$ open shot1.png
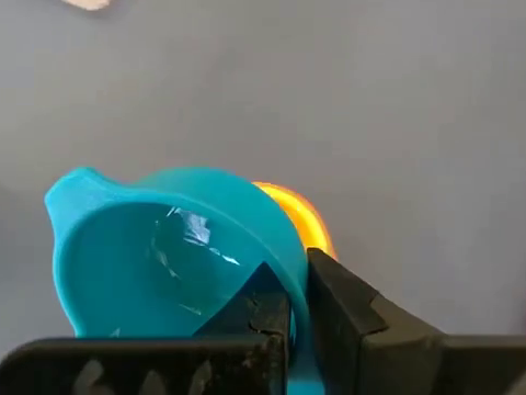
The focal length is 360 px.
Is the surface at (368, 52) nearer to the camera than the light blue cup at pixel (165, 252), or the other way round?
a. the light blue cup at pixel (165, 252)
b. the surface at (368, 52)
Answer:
a
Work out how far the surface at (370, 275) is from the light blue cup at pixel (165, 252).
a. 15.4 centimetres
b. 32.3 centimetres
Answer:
a
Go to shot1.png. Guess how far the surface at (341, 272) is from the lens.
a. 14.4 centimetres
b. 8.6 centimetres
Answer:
b
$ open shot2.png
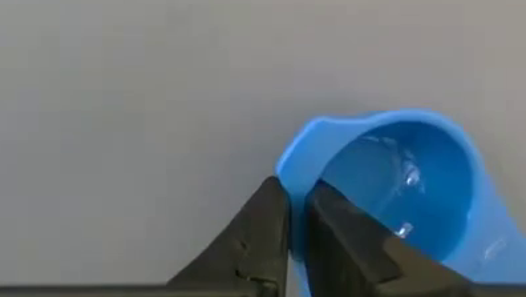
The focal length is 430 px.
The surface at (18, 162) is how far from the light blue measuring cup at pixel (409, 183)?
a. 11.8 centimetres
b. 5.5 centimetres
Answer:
a
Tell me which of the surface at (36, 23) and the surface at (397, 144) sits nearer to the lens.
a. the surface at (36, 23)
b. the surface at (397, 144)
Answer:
a
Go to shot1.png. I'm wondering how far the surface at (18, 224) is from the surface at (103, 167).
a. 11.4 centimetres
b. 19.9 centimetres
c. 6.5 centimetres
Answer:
c
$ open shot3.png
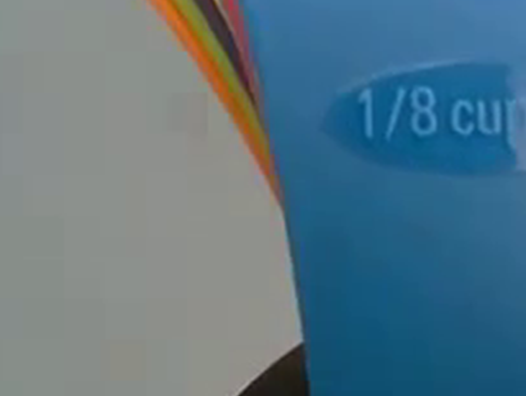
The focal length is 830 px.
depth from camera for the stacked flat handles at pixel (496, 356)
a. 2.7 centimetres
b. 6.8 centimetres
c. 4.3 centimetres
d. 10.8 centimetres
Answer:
b
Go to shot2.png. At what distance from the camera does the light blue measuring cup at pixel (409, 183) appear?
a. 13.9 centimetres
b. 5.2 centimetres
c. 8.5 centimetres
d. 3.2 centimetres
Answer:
a
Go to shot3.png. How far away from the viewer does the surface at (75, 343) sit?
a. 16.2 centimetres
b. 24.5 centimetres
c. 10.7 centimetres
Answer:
b
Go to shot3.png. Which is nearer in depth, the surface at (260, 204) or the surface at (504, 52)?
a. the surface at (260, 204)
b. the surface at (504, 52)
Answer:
b
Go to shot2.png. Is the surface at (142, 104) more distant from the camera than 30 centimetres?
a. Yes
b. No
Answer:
b
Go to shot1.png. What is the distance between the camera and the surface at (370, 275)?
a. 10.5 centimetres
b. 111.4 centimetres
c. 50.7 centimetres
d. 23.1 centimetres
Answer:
d
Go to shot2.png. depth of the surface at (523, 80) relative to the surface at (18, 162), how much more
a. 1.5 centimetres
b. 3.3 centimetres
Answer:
b
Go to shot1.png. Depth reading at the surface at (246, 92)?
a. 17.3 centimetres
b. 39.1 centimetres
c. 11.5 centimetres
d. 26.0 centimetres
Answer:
d
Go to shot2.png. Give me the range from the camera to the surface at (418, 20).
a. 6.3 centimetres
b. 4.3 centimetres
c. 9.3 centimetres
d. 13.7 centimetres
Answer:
d
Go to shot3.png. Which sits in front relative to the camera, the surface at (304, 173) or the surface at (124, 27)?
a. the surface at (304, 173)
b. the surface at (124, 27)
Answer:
a
